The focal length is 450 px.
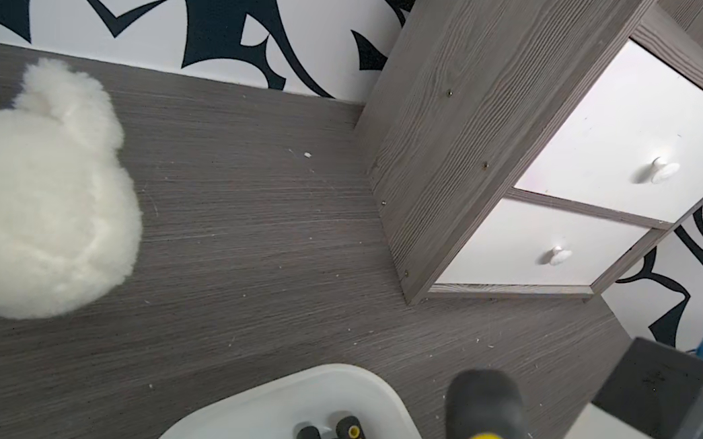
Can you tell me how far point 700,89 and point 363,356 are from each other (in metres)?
0.372

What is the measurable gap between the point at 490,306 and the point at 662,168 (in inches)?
9.54

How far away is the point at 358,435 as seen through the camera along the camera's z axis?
0.322 meters

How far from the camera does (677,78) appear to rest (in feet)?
1.048

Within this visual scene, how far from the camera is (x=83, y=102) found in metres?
0.321

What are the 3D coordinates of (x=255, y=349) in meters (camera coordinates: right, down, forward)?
(-0.071, 0.098, 0.387)

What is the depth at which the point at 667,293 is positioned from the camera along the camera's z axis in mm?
621

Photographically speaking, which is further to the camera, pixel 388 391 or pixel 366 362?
pixel 366 362

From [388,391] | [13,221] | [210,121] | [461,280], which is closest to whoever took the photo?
[13,221]

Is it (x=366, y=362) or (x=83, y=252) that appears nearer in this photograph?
(x=83, y=252)

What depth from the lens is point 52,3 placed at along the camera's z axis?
497mm

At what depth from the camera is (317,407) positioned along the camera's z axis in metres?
0.341

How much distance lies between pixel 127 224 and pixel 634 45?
0.354 metres

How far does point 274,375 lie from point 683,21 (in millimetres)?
625

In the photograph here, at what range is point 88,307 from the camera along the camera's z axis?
36.8 cm

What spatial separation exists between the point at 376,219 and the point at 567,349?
11.40 inches

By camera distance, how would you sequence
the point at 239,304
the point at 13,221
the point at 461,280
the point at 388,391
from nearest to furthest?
the point at 13,221, the point at 388,391, the point at 239,304, the point at 461,280

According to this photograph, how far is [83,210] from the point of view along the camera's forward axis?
1.018 feet

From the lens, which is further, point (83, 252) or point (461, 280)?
point (461, 280)

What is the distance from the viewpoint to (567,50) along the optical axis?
0.314m

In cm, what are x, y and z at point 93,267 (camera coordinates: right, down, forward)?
(-14.6, 2.9, 31.8)

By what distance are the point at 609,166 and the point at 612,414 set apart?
34.9 centimetres

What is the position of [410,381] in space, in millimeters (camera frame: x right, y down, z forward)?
(56, 142, 415)
